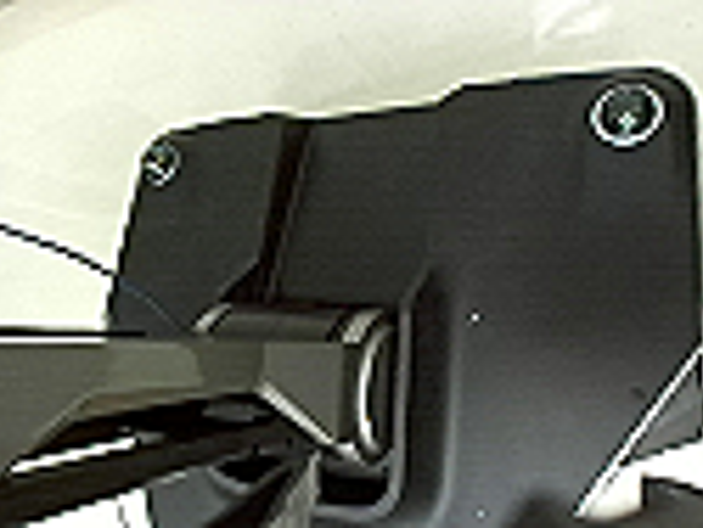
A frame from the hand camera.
Give the depth of the spot at pixel (x=177, y=199) relative to the camera. I need it in cm. A rough figure will do.
Answer:
65
Which of the spot at pixel (x=390, y=497) and the spot at pixel (x=250, y=120) is at the greater distance from the camera?
Answer:
spot at pixel (x=250, y=120)
What's the camera depth reading for the spot at pixel (x=660, y=98) in cm? A rough figure will do.
Answer:
40
Report the depth value at the spot at pixel (x=239, y=407). I need it in cm. A rough figure will do.
Answer:
35
What's the depth of the spot at pixel (x=672, y=109) in this frame in cm? A rough figure will do.
Answer:
39
Work out how far the spot at pixel (x=660, y=98) is from the spot at pixel (x=390, y=497). I need it in cm. A rough figure will do.
Answer:
39
What depth does the camera see the spot at pixel (x=683, y=165) at in cm? A rough figure will do.
Answer:
38
